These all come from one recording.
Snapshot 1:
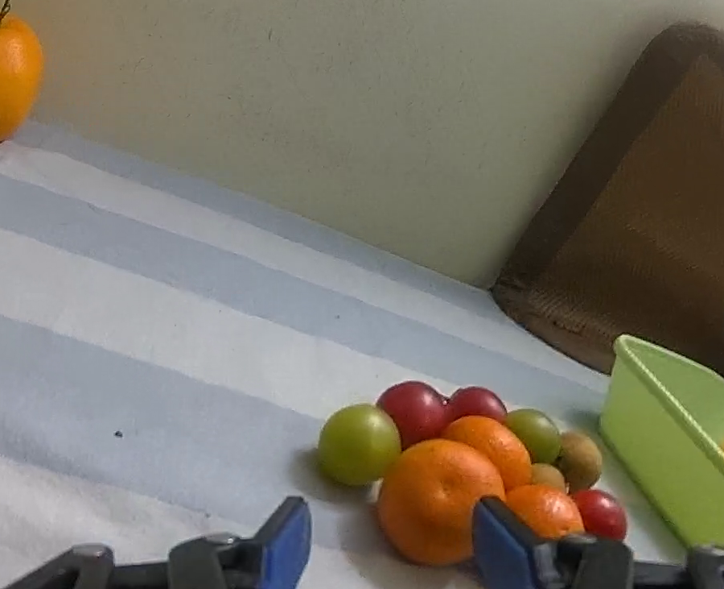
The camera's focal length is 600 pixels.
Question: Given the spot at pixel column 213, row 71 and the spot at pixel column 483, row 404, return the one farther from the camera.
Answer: the spot at pixel column 213, row 71

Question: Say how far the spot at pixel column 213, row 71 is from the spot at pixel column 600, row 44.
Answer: 287 mm

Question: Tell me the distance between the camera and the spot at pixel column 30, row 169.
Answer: 295 mm

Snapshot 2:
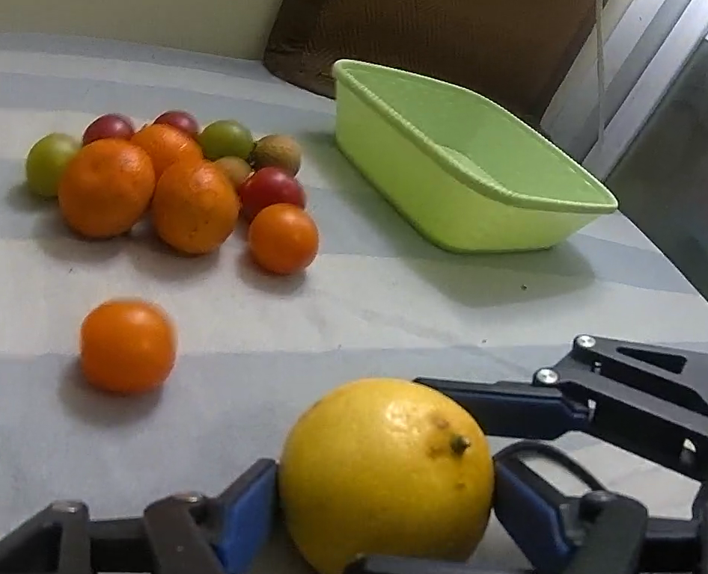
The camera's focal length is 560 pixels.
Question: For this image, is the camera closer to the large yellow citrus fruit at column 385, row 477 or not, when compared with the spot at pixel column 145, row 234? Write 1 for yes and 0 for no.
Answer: 1

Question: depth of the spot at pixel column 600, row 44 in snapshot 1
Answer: 413 mm

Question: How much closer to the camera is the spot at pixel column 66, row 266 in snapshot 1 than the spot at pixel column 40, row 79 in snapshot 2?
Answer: 75 mm

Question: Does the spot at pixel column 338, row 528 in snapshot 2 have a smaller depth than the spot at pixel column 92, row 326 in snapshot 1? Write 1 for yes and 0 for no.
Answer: 1

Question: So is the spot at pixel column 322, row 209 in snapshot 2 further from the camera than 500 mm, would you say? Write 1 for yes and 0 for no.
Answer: 0

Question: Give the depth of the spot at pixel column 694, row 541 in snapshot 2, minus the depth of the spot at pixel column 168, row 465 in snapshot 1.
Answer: -93 mm

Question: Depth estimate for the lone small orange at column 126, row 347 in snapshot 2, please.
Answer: 156 mm

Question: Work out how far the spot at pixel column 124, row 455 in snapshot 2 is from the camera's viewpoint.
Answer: 150 mm

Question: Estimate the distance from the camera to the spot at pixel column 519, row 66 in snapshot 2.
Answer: 611 mm

